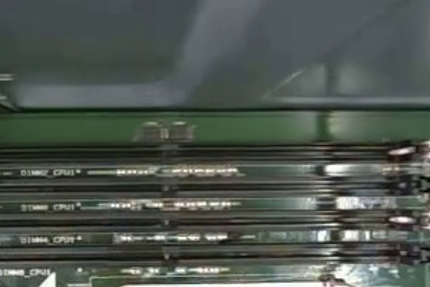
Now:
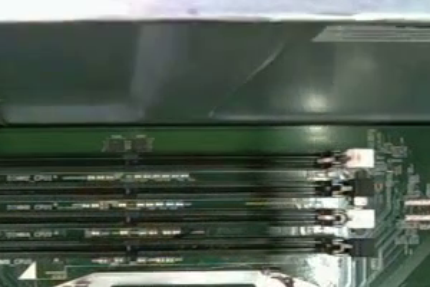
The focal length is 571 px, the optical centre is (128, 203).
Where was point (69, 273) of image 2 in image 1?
[95, 286]
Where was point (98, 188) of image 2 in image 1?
[129, 185]
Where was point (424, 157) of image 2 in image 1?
out of view
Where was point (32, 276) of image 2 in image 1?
out of view
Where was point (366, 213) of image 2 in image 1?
out of view
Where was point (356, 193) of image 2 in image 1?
out of view
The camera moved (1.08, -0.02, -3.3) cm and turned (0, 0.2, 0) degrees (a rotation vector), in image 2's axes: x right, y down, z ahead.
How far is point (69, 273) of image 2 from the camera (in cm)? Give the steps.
Match in image 1: (95, 286)
Lens distortion: small
Without the rotation = (95, 286) rotated by (0, -0.2, 0) degrees = (93, 286)
Parallax in x = 93 - 69 = 24 px
Pixels from centre = 93 - 128 = -35 px
Depth = (focal length * move right - pixels from centre * move ahead) / parallax = (571 * 1.08 - (-35) * (-3.3)) / 24 = (616.68 - 115.5) / 24 = 501.18 / 24 = 20.9 cm
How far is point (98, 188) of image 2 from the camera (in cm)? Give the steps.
Match in image 1: (129, 185)
Lens distortion: small
Without the rotation = (129, 185) rotated by (0, -0.2, 0) degrees = (127, 185)
Parallax in x = 127 - 98 = 29 px
Pixels from centre = 127 - 128 = -1 px
Depth = (focal length * move right - pixels from centre * move ahead) / parallax = (571 * 1.08 - (-1) * (-3.3)) / 29 = (616.68 - 3.3) / 29 = 613.38 / 29 = 21.2 cm
